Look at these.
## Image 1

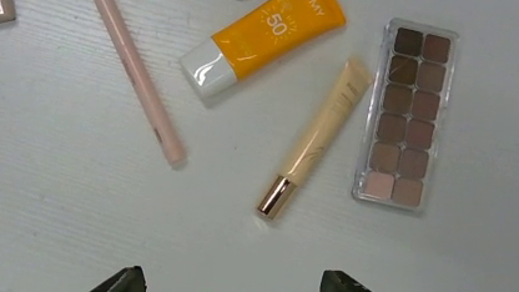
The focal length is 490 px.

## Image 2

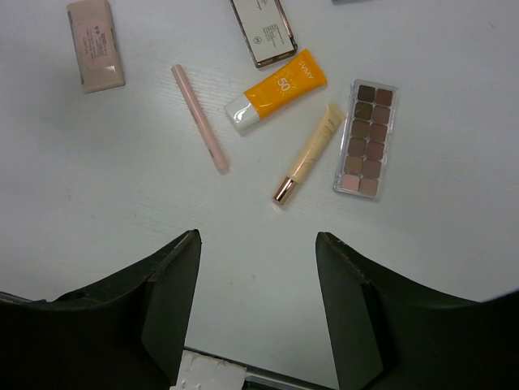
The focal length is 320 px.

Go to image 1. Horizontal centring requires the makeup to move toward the left.
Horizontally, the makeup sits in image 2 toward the left.
